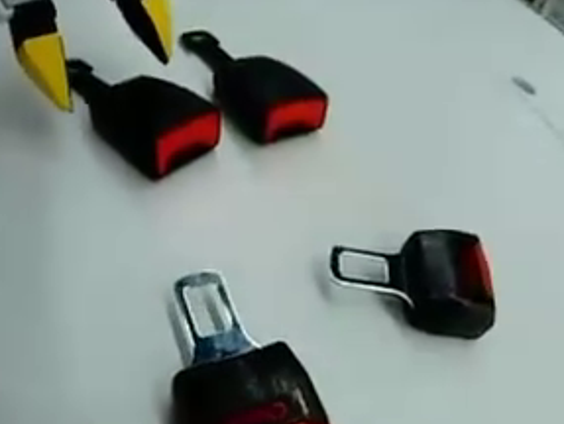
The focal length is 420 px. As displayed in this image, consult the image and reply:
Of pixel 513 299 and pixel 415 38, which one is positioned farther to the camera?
pixel 415 38

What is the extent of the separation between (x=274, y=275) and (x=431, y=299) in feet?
0.250

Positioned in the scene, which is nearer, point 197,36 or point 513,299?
point 513,299

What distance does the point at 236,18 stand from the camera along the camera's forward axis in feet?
1.273

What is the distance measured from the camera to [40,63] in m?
0.186

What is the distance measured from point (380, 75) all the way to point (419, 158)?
0.111 metres

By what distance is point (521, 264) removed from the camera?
0.242 metres

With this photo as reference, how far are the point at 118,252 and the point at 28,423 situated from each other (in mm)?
92

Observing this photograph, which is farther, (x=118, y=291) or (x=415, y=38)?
(x=415, y=38)

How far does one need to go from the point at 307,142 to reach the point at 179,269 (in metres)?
0.126

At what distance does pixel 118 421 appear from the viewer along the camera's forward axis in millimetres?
140

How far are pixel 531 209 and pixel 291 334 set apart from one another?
0.736ft

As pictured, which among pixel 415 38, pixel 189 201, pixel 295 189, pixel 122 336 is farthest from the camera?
pixel 415 38

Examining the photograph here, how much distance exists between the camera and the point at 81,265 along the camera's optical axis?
181 mm

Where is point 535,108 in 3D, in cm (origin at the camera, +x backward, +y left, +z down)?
(-41.3, -29.8, -12.4)

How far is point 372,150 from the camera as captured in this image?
0.280 metres

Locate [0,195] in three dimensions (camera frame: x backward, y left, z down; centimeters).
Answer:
(-19.7, 15.7, -1.2)

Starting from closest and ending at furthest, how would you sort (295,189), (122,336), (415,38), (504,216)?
1. (122,336)
2. (295,189)
3. (504,216)
4. (415,38)

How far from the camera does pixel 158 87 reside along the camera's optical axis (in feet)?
0.775

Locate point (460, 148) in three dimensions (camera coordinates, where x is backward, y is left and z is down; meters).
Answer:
(-0.310, -0.143, -0.052)

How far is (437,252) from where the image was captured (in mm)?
198

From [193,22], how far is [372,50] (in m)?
0.177

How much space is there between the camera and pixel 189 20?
14.57 inches
